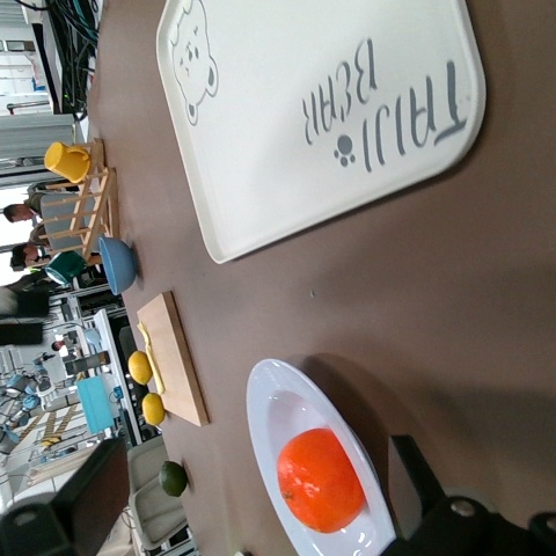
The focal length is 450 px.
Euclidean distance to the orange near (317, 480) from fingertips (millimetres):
186
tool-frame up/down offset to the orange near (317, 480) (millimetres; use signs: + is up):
-104
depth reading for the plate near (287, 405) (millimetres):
409
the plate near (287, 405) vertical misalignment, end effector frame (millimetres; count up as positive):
-83
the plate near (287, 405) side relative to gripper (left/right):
right
